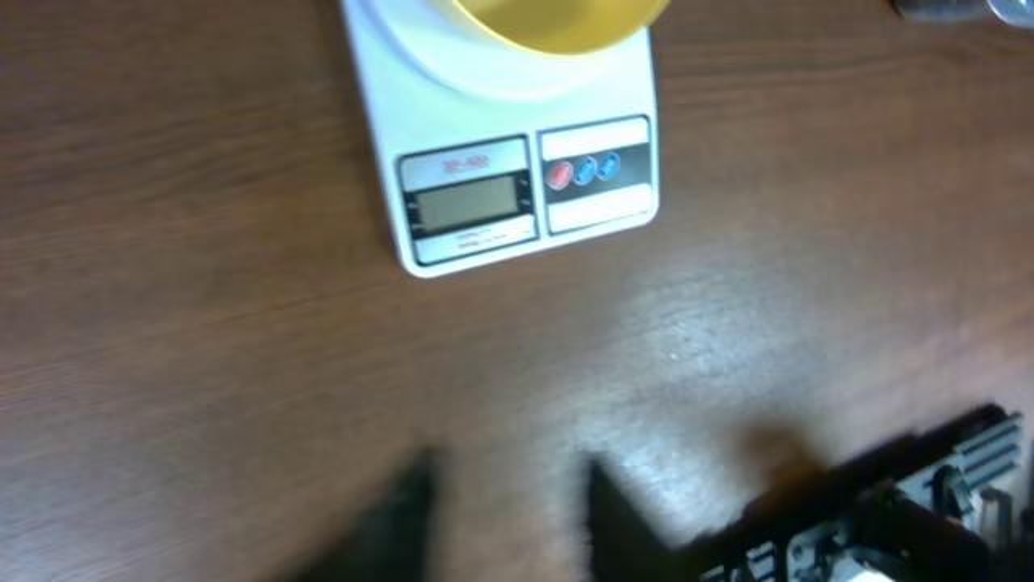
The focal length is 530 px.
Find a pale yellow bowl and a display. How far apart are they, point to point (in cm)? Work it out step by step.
Pale yellow bowl: at (554, 26), depth ≈ 23.6 cm
Display: at (469, 202), depth ≈ 26.6 cm
Gap across the image ≈ 8.5 cm
Depth gap = 26.6 - 23.6 = 3.0 cm
Straight-line distance = sqrt(gap across the image^2 + depth gap^2) = sqrt(8.5^2 + 3.0^2) = 9.0 cm
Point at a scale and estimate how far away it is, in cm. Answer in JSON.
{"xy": [514, 130], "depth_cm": 26.3}
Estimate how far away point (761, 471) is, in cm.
40.6
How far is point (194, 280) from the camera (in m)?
0.244
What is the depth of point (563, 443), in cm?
33.5
